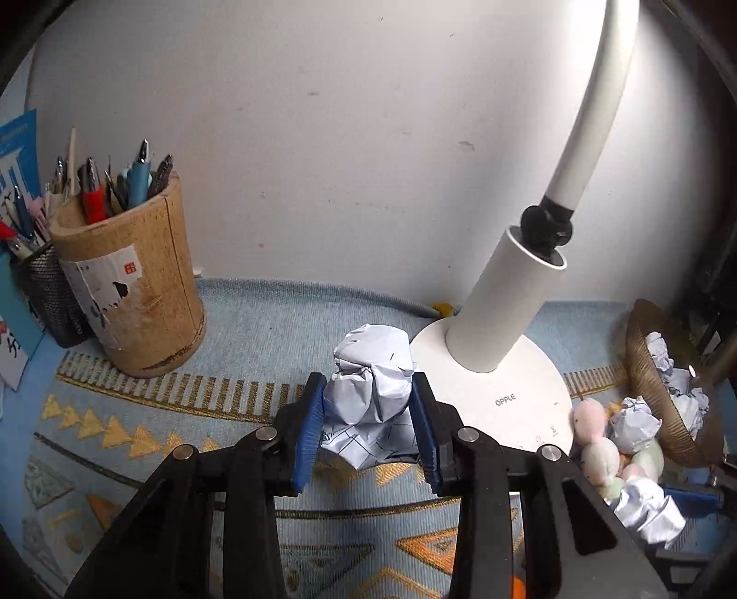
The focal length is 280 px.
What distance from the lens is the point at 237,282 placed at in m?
0.23

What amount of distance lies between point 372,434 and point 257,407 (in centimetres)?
9.4

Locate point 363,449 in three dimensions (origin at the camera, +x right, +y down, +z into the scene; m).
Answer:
(-0.001, 0.058, 0.107)

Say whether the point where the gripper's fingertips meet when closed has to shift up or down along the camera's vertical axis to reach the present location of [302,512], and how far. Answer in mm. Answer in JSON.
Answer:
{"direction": "down", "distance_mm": 79}

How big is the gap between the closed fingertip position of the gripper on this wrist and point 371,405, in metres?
0.03

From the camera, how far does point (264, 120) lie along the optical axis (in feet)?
0.48

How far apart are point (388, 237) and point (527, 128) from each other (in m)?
0.14

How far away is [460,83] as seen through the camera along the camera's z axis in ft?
0.44

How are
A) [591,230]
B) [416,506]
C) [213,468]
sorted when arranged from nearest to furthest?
[213,468] → [416,506] → [591,230]

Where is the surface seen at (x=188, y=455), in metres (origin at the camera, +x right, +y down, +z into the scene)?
(-0.052, 0.044, 0.063)

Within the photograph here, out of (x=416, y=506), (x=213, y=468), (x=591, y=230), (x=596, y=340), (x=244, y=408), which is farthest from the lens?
(x=596, y=340)

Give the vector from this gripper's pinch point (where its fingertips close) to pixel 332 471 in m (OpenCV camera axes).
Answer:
(-0.019, 0.061, 0.015)

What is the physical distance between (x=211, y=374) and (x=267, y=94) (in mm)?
192

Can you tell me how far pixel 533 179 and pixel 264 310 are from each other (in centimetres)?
24.6

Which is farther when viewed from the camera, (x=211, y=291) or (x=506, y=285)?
(x=211, y=291)

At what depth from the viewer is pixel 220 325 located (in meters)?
0.21

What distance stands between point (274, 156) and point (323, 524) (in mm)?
228

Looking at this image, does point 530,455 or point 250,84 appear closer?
point 530,455

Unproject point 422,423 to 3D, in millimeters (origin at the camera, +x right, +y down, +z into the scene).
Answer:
(19, 39, 89)

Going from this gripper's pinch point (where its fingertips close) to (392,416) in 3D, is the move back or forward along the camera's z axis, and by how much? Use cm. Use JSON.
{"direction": "back", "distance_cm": 2.4}

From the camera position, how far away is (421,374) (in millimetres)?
115

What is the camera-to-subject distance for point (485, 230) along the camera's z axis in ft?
0.70

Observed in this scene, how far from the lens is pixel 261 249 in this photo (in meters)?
0.21

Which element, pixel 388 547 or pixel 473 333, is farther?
pixel 473 333

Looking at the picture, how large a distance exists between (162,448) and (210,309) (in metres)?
0.12

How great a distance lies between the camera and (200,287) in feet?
0.73

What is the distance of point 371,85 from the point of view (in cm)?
13.7
